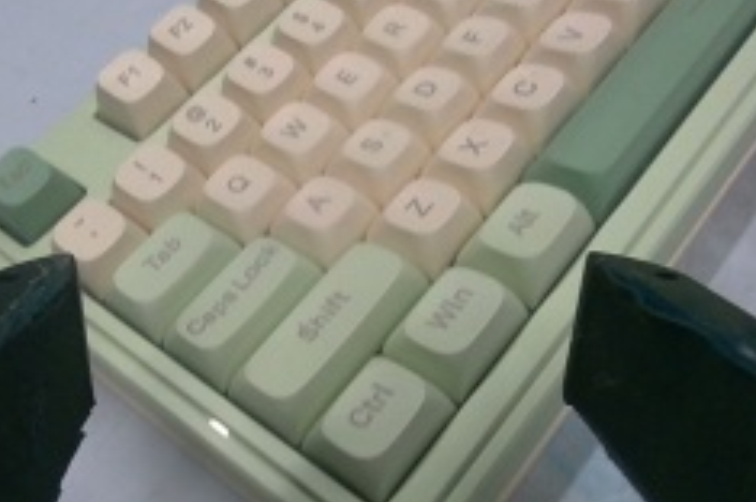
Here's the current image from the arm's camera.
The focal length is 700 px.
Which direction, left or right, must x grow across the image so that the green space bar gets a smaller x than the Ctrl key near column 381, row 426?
left
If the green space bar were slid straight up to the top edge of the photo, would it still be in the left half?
no
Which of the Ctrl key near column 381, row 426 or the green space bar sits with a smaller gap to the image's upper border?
the green space bar
